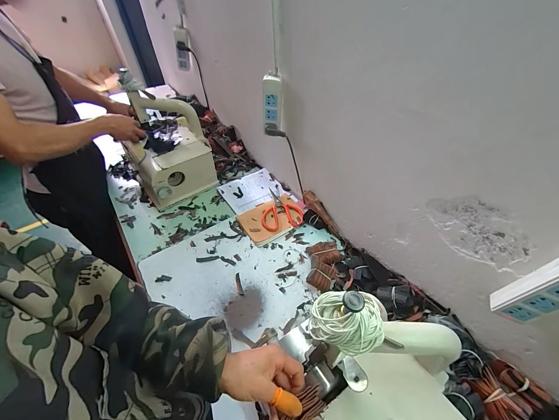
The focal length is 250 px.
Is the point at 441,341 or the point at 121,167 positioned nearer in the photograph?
the point at 441,341

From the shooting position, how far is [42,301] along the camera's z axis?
0.241 metres

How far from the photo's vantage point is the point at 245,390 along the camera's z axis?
31.0 cm

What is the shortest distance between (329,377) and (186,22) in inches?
46.57

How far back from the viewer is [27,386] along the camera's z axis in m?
0.196

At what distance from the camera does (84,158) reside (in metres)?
0.857

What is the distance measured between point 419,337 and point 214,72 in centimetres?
104.1

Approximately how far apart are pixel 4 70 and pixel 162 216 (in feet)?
1.637

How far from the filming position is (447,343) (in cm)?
34.5

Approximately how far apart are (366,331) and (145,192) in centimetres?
86.9

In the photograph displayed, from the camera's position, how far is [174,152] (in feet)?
2.779

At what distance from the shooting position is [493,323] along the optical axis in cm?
48.4

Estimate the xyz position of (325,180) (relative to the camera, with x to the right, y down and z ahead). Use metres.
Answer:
(0.139, -0.090, 0.763)

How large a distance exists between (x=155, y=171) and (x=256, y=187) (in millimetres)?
337

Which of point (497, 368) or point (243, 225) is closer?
point (497, 368)

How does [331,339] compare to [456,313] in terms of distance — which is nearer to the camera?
[331,339]

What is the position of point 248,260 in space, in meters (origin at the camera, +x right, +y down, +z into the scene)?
(-0.090, 0.145, 0.720)

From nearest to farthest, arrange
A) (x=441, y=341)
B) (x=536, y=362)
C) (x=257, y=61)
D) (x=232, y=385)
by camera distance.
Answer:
1. (x=232, y=385)
2. (x=441, y=341)
3. (x=536, y=362)
4. (x=257, y=61)

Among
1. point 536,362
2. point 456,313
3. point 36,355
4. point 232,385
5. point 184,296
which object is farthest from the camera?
point 184,296

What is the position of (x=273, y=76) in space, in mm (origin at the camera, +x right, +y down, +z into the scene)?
(-15, -348, 658)

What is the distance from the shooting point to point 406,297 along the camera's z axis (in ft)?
1.853

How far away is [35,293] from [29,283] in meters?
0.011

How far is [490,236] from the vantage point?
420 millimetres
